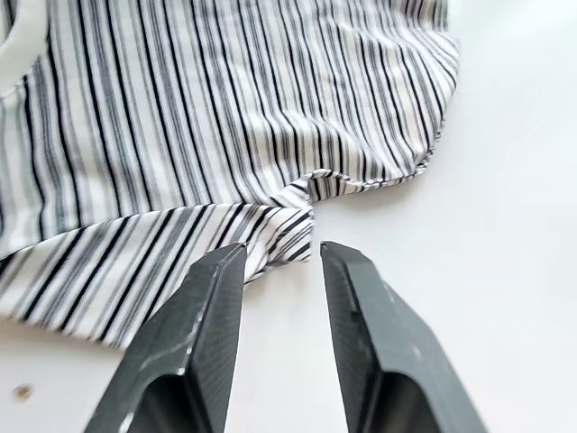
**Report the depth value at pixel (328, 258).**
87 millimetres

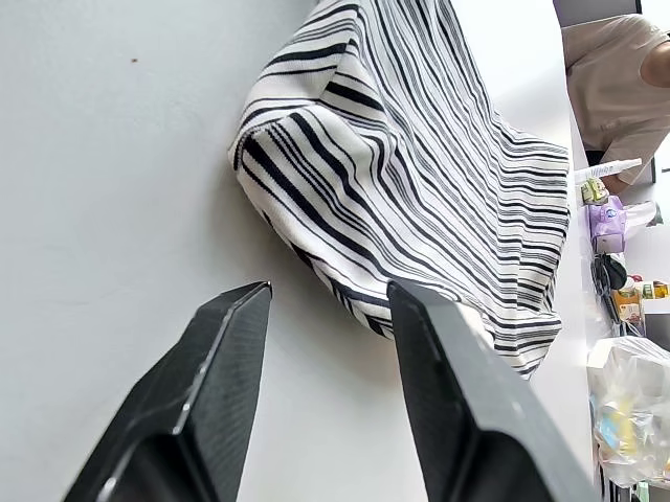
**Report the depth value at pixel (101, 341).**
86 millimetres

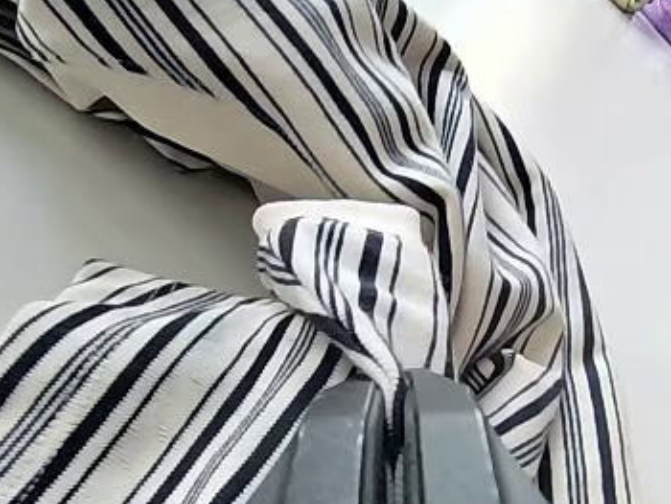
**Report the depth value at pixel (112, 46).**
164 millimetres

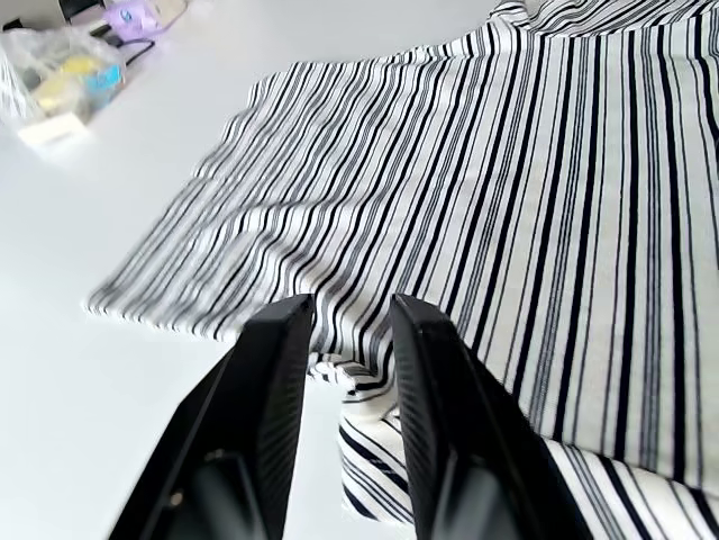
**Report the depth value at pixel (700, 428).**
130 millimetres

